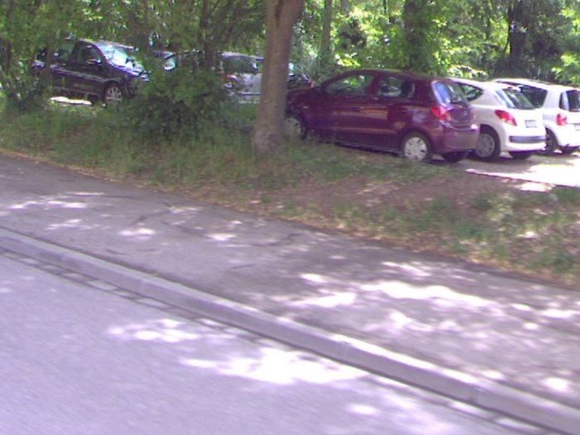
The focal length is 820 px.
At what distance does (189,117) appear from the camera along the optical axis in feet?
44.0

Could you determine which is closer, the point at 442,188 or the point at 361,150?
the point at 442,188

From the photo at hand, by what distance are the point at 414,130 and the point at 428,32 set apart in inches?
296

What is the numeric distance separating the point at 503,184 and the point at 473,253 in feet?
9.89

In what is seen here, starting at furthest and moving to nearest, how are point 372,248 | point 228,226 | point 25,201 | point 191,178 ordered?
point 191,178 → point 25,201 → point 228,226 → point 372,248

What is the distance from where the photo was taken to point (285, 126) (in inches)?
500

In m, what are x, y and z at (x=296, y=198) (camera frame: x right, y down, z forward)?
(0.11, -0.23, 10.60)

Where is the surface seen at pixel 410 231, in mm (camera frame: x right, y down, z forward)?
(1362, 159, 9208)

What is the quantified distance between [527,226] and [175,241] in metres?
3.70

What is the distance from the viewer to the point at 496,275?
753 cm

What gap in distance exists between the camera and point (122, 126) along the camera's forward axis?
44.5 feet

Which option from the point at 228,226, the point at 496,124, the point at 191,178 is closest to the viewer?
the point at 228,226

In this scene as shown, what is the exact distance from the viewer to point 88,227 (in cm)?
850

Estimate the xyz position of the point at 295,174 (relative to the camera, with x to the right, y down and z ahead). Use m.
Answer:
(0.10, -0.59, 11.55)

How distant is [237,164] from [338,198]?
2.07 m

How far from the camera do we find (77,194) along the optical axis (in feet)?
34.1

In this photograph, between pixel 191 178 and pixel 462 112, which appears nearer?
pixel 191 178

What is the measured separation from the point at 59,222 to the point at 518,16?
3642cm

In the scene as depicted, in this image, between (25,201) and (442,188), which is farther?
(442,188)

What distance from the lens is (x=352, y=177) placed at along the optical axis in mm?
11507

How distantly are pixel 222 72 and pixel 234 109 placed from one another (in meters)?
0.65

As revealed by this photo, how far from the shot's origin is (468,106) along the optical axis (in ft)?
43.9

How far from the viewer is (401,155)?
12059 millimetres
